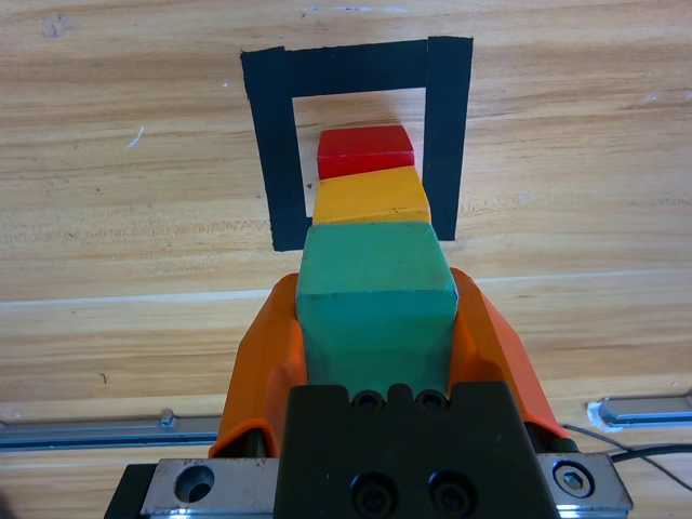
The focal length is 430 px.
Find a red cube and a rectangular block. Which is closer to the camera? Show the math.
Red cube: at (373, 148), depth ≈ 17.8 cm
Rectangular block: at (387, 195), depth ≈ 15.5 cm
Comparison: 15.5 < 17.8
Closer to the camera: rectangular block
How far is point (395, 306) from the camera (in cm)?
11.0
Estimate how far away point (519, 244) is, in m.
0.241
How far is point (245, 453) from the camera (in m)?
0.083
